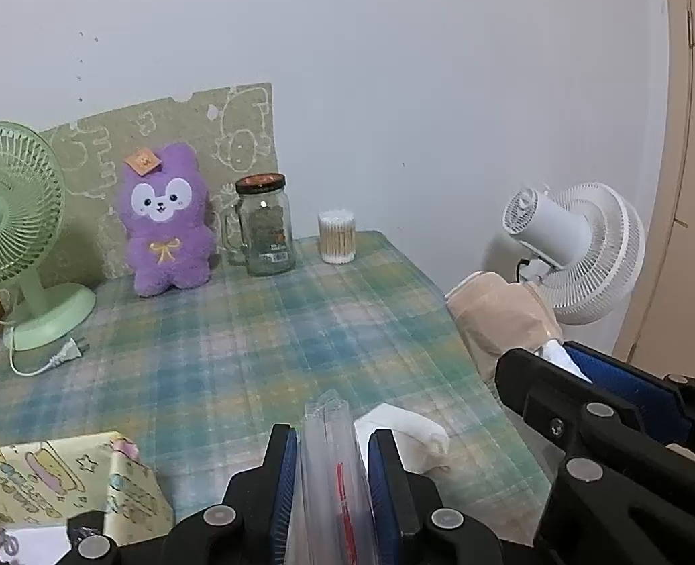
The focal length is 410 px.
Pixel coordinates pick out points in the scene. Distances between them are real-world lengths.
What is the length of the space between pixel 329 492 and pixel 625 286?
28.00 inches

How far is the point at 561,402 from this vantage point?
0.094 metres

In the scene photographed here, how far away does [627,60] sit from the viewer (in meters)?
0.767

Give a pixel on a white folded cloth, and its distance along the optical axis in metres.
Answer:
(407, 433), 0.297 metres

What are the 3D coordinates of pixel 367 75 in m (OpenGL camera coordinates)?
(0.037, 0.352, -0.637)

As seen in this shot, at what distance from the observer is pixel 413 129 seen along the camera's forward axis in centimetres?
70.6

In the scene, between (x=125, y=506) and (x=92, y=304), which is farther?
(x=92, y=304)

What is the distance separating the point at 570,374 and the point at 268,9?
2.151 feet

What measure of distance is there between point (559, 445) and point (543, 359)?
29mm

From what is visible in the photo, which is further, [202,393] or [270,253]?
[270,253]

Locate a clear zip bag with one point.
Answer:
(333, 541)

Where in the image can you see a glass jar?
(263, 227)

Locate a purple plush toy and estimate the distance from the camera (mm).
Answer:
[168,227], 543 mm

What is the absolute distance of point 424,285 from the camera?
0.565 metres

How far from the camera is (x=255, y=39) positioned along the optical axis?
555 millimetres

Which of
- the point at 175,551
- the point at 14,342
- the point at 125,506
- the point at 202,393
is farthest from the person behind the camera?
the point at 14,342

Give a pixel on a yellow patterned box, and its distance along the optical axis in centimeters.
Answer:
(9, 507), 19.7 centimeters

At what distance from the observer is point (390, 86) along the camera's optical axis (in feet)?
2.159

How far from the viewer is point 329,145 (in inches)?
26.42

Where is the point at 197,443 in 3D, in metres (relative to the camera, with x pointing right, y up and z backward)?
(-0.132, -0.139, -0.327)

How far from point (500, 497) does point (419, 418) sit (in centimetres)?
9.3

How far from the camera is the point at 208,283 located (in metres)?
0.593

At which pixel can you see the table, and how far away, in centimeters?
(257, 346), 45.1 centimeters
